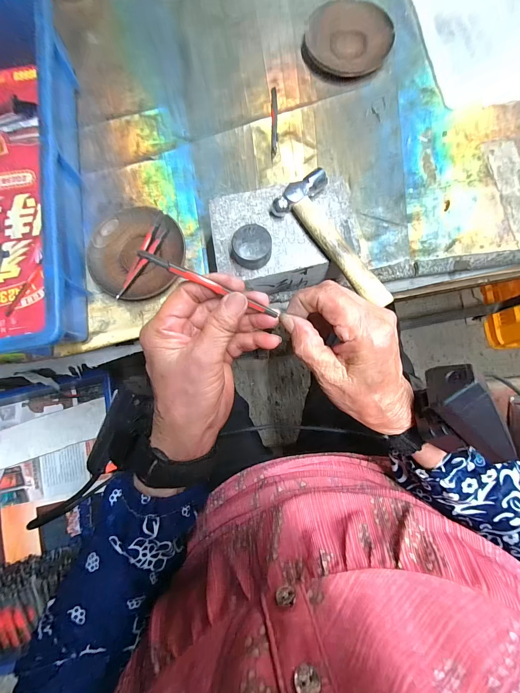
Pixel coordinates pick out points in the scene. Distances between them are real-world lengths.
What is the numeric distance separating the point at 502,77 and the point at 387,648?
0.625m

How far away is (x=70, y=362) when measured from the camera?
356 mm

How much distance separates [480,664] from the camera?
12.7cm

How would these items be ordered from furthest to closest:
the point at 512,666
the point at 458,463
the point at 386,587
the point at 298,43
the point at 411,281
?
the point at 298,43
the point at 411,281
the point at 458,463
the point at 386,587
the point at 512,666

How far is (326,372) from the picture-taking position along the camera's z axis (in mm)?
198

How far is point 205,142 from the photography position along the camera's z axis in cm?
37.9

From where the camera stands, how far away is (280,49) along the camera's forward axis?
0.391 meters

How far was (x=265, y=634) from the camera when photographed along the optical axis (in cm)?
15.6

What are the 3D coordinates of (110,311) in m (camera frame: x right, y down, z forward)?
(-0.181, -0.043, 0.349)

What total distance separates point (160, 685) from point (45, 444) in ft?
1.764

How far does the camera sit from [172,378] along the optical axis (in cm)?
18.7

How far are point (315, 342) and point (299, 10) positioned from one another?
0.511 metres

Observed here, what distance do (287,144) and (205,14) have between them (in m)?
0.242

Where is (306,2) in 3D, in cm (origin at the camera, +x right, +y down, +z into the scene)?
(6.5, -48.6, 40.7)

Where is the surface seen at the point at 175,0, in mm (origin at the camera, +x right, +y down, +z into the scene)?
(-122, -501, 417)

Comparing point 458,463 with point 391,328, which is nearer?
point 391,328

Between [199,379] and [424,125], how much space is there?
446 millimetres

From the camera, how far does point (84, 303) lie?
13.56 inches

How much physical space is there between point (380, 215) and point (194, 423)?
0.337 metres

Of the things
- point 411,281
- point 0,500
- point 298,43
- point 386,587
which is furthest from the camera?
point 0,500

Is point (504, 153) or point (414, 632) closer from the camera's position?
point (414, 632)

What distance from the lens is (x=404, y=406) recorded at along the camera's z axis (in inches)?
7.89

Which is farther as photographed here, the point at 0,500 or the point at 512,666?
the point at 0,500
